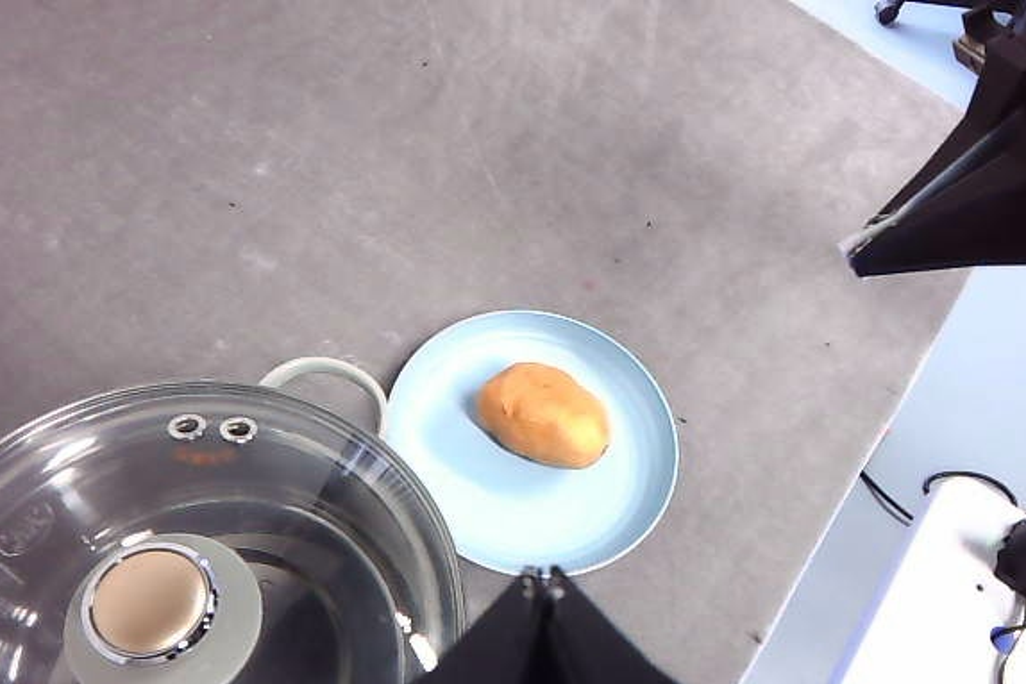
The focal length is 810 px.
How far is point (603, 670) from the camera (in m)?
0.094
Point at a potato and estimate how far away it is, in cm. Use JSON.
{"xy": [535, 409], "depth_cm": 51.9}
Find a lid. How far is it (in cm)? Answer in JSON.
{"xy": [204, 567], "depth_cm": 30.5}
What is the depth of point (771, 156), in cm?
75.2
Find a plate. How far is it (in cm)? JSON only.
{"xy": [519, 513], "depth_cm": 54.1}
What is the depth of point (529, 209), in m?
0.667
